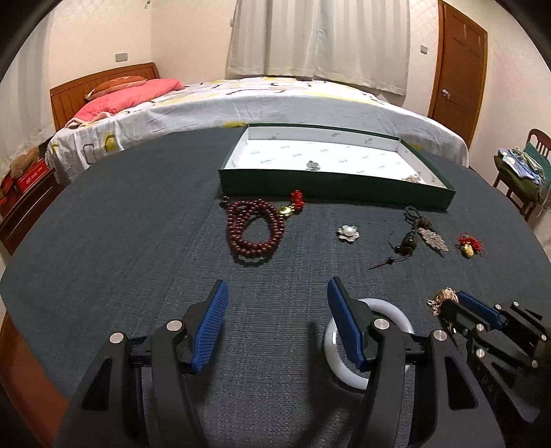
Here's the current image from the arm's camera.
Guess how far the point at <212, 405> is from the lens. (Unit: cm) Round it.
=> approx. 9cm
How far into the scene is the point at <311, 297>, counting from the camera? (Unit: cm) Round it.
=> approx. 15cm
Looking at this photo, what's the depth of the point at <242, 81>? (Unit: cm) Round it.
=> approx. 121cm
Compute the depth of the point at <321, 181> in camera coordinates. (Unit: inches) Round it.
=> approx. 9in
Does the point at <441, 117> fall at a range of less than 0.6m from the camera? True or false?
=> false
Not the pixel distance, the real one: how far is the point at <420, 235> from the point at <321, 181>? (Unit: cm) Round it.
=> approx. 13cm
